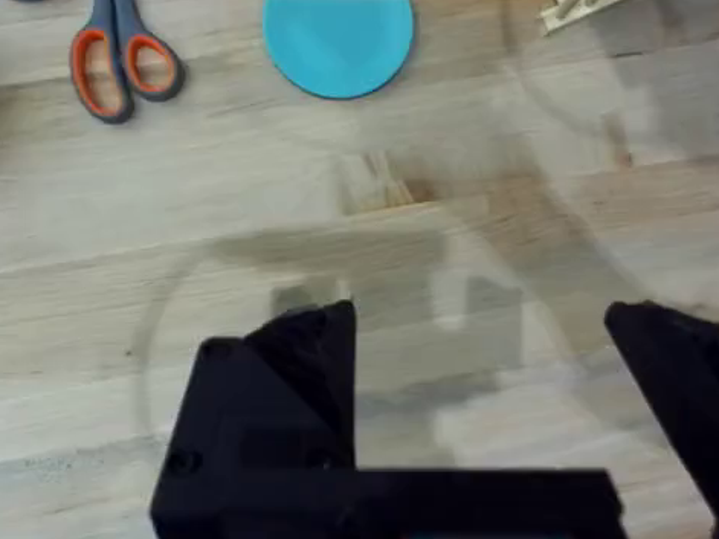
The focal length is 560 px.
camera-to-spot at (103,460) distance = 41 centimetres
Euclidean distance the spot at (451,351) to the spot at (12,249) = 34 centimetres
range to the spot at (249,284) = 42 centimetres
